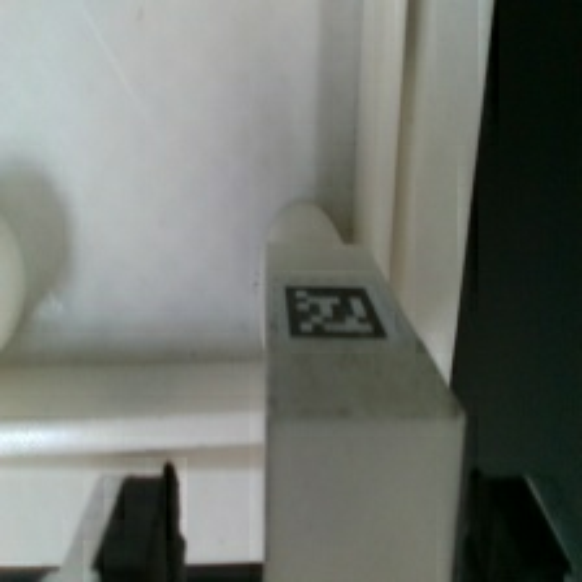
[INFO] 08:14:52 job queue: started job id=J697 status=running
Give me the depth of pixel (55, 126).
About 0.140 m
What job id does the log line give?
The job id is J697.
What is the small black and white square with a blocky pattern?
It is a printed square marker that looks like a fiducial tag.
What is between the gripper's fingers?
A pale block-shaped piece
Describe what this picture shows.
A close view from a gripper shows a pale block-shaped piece with a printed square marker, in front of a light surface with raised white edges, with a dark area on the right.
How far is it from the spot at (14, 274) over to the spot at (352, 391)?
About 0.130 m
